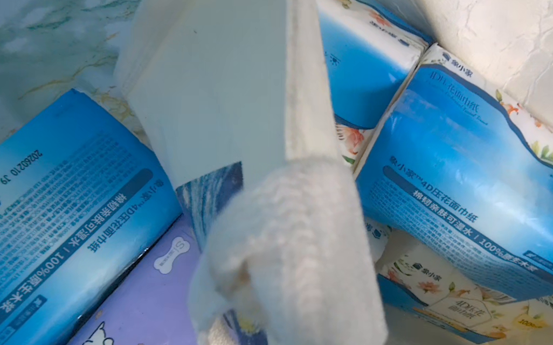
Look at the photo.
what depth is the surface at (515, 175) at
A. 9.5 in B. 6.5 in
B.
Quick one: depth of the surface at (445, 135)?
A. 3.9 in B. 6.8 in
B.
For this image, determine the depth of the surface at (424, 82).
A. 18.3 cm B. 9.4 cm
A.
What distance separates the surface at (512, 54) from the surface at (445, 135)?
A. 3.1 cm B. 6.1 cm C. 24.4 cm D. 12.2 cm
B.
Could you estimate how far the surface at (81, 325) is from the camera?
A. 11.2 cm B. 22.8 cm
B.
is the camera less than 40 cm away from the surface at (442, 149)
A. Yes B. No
A.
